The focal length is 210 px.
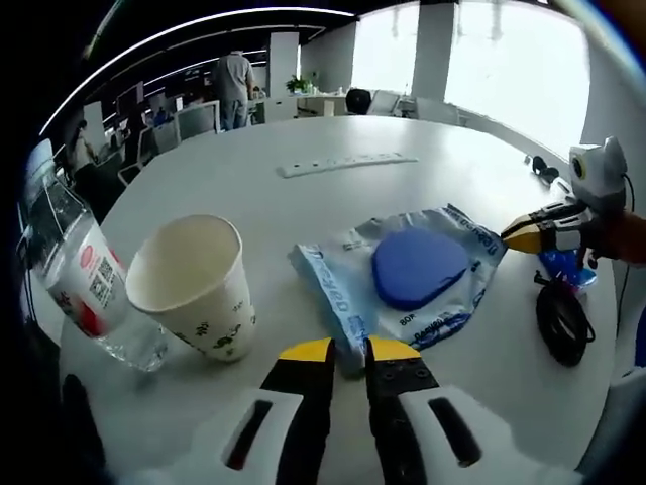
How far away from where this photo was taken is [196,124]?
133.0cm

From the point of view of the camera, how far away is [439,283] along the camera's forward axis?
0.541ft

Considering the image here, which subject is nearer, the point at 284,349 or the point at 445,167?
the point at 284,349

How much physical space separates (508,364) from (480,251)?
12.1cm

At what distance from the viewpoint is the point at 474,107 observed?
1.690 meters

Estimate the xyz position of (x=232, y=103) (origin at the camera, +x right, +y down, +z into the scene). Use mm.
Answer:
(-1166, -1541, 1654)

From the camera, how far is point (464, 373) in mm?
119

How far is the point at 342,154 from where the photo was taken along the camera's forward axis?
0.413 meters

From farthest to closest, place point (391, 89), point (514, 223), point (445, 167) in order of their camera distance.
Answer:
point (391, 89)
point (445, 167)
point (514, 223)

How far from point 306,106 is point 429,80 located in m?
3.041

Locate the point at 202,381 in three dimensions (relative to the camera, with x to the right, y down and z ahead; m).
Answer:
(-0.099, 0.094, 0.105)

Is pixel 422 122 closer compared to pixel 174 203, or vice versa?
pixel 174 203

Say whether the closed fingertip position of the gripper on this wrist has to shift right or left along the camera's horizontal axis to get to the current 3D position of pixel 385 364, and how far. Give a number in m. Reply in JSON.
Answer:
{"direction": "right", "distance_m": 0.021}

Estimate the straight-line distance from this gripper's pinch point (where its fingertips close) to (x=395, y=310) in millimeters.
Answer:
52

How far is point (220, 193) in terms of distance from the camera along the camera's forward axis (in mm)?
285

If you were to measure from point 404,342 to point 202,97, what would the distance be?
2346mm

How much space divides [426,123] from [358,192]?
0.942 meters

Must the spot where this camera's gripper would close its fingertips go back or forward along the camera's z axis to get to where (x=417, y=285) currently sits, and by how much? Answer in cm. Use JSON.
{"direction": "forward", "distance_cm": 3.9}

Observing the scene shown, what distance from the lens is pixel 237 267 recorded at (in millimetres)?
88

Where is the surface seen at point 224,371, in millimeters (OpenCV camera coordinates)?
(-82, 85, 114)

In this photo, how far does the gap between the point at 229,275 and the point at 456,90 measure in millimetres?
2936

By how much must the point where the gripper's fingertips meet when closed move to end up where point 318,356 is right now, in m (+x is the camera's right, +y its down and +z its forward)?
(-0.009, 0.000, -0.032)

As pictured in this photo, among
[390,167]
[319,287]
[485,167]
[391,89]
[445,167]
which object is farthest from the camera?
[391,89]

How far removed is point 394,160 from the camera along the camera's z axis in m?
0.406

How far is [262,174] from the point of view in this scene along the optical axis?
1.095ft

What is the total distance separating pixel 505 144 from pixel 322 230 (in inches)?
63.68

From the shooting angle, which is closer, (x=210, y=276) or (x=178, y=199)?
(x=210, y=276)
